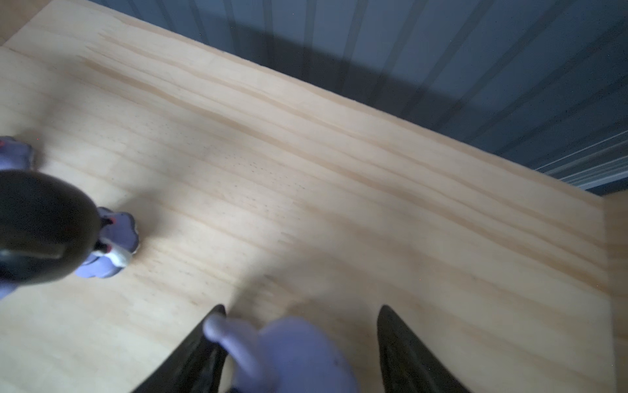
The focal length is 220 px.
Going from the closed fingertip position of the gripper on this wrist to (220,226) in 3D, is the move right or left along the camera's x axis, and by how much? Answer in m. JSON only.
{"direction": "left", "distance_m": 0.040}

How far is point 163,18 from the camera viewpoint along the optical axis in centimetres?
34.4

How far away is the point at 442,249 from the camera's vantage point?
0.113 metres

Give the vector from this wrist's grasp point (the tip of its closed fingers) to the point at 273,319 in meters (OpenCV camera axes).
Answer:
(-0.012, 0.004, 0.005)

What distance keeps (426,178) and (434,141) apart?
2.4 centimetres

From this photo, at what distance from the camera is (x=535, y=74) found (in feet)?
0.812

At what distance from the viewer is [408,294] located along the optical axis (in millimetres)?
106

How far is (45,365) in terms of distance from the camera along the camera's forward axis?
0.090 meters

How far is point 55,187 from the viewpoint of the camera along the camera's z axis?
69mm

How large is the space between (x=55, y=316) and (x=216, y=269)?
69mm

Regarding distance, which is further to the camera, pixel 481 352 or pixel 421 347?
pixel 481 352

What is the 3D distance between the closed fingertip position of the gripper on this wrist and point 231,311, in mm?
32

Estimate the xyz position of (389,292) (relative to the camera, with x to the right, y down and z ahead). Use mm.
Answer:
(41, 46, 106)

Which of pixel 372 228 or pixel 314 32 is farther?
pixel 314 32

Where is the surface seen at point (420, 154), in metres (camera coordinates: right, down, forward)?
(0.069, -0.020, 0.130)

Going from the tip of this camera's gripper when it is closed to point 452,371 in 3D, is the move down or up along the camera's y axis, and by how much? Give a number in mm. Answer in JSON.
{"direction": "down", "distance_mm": 24}

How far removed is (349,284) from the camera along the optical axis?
106 mm

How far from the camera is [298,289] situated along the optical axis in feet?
0.341

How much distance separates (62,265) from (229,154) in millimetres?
77

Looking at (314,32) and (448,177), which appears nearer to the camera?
(448,177)

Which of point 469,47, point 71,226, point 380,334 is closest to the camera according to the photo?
point 71,226

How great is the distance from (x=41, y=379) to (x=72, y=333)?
0.017 metres

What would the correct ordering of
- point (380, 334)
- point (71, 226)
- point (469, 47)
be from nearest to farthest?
point (71, 226) < point (380, 334) < point (469, 47)

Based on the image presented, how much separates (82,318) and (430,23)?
13.79 inches

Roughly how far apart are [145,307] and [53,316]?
3.8 centimetres

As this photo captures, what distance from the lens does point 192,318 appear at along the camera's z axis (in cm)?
9.8

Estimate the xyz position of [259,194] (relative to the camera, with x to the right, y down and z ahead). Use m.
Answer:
(-0.023, 0.002, 0.117)
